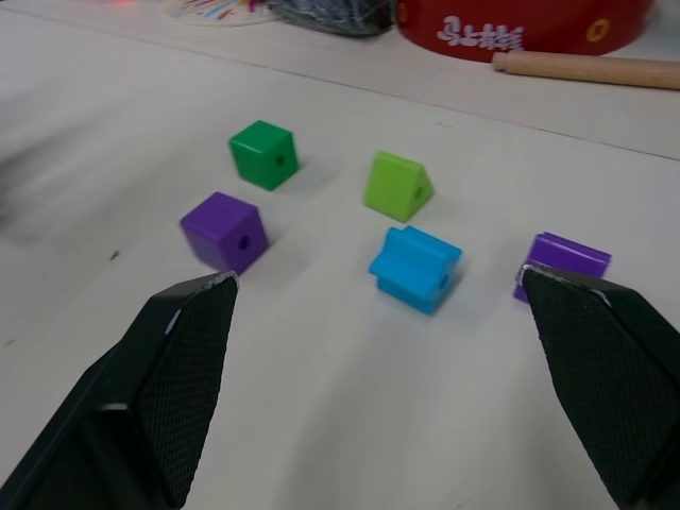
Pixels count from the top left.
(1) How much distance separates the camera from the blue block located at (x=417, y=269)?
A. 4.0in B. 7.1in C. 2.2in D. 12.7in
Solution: B.
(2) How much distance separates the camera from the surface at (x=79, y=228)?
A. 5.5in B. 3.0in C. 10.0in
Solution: C.
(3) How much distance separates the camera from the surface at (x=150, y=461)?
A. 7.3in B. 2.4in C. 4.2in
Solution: B.
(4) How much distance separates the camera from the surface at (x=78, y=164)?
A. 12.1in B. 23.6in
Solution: A.
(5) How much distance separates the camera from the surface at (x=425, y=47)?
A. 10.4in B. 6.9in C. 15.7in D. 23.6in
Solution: C.
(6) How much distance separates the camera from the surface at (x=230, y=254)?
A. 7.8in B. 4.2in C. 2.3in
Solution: A.
